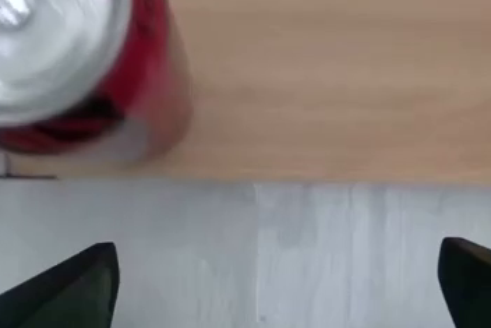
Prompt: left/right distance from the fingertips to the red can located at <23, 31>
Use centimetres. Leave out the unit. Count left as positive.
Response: +5.5

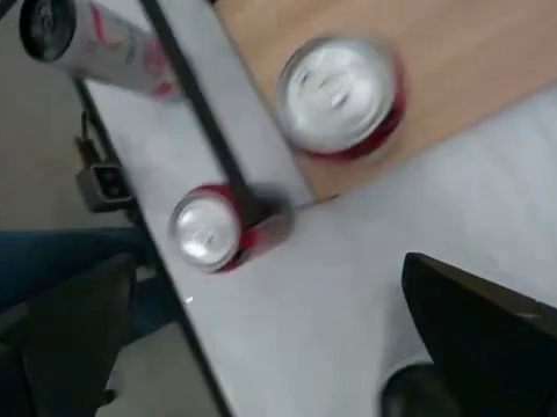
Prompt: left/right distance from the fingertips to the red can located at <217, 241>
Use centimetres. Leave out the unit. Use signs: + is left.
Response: +2.3

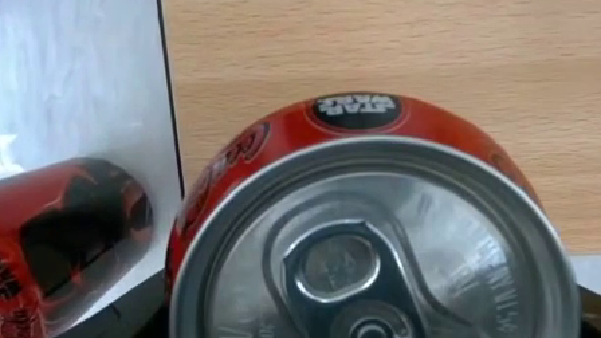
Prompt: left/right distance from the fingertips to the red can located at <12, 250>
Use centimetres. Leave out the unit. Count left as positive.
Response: +10.3

